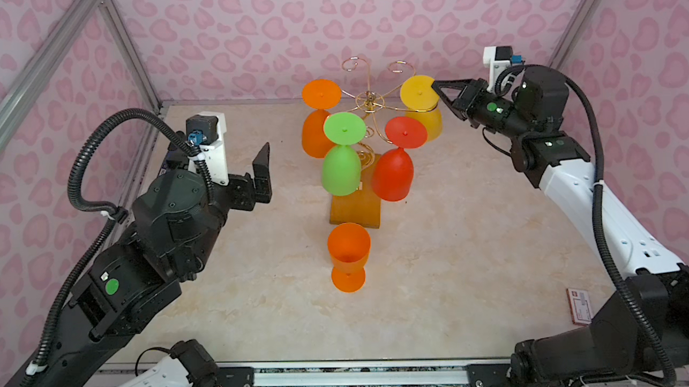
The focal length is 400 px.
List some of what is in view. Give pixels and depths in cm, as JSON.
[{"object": "wooden rack base", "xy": [360, 206], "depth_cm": 98.3}]
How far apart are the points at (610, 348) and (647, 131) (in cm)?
60.1
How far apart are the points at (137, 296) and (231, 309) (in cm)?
49.7
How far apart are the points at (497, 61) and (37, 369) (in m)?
0.75
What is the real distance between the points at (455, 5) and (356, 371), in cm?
87.3
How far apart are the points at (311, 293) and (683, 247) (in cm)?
74.0
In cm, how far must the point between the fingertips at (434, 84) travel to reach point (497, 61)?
11.8
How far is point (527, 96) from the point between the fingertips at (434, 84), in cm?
19.2
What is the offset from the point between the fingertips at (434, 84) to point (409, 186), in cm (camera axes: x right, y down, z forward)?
-3.9, 19.9, 4.0
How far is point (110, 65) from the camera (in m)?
1.04
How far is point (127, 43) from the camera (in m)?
1.07
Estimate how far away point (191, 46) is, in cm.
110.8
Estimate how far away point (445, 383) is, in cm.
76.4
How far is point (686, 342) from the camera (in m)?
0.43
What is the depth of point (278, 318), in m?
0.83
